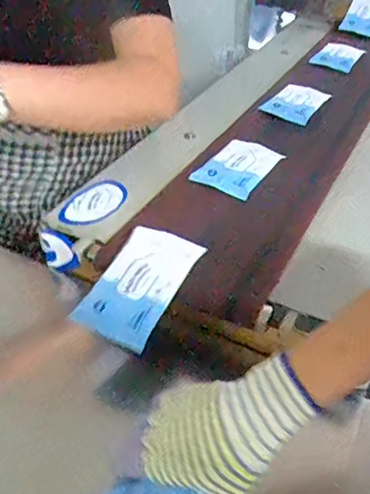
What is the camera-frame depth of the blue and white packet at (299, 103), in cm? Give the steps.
Edges: (258, 109), (331, 95)
Real span across the line of sight: about 14.0 cm
Span in pixels = sqrt((331 - 258)^2 + (109 - 95)^2) = 74 px
Focal length: about 500 px
Distance from the camera = focal length * real span / span in pixels = 500 * 14.0 / 74 = 94.6 cm
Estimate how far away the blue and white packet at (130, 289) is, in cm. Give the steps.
Edges: (170, 232), (103, 337)
Real span across the line of sight: about 13.0 cm
Span in pixels = sqrt((170 - 103)^2 + (337 - 232)^2) = 125 px
Distance from the camera = focal length * real span / span in pixels = 500 * 13.0 / 125 = 52.0 cm
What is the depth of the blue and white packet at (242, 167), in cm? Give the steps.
Edges: (188, 179), (285, 157)
Real span across the line of sight: about 14.5 cm
Span in pixels = sqrt((285 - 188)^2 + (179 - 157)^2) = 99 px
Distance from the camera = focal length * real span / span in pixels = 500 * 14.5 / 99 = 73.2 cm
